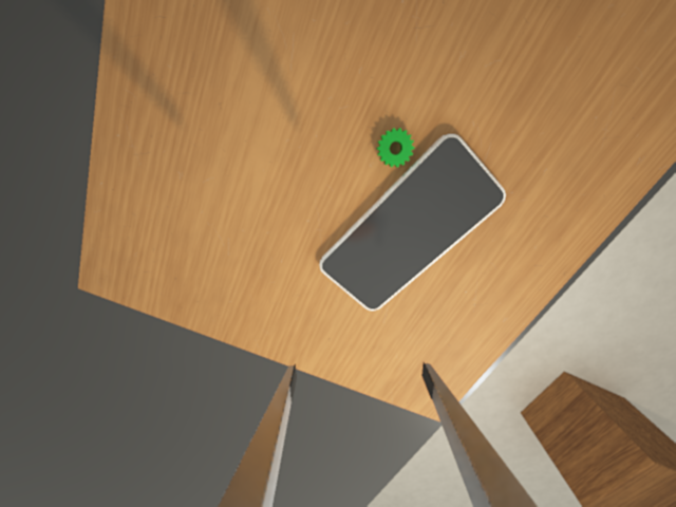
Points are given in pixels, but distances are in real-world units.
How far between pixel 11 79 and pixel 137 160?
9.9cm

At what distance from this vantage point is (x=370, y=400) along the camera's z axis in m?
0.31

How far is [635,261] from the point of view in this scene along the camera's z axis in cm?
118.6

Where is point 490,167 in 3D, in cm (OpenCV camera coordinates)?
(12.1, -6.8, 20.8)

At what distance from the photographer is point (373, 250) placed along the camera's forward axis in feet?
0.75

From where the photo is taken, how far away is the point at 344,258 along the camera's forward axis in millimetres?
231

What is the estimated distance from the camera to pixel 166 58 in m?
0.19

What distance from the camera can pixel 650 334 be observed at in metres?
1.33

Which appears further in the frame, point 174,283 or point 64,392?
point 64,392

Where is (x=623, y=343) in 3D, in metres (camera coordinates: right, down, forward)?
(1.473, 0.466, 1.352)

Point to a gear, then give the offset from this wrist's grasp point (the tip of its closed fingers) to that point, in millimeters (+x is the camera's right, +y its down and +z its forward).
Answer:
(404, 147), offset (38, -142, 54)

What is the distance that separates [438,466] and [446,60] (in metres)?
2.30

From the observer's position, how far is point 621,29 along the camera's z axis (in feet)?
0.57

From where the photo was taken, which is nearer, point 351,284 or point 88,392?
point 351,284

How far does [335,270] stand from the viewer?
9.29 inches

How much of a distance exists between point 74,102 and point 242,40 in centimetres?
14.0

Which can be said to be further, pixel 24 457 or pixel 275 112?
pixel 24 457

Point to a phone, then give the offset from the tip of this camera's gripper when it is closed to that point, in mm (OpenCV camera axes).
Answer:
[413, 223], offset (51, -88, 76)

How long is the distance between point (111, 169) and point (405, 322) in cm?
29.4
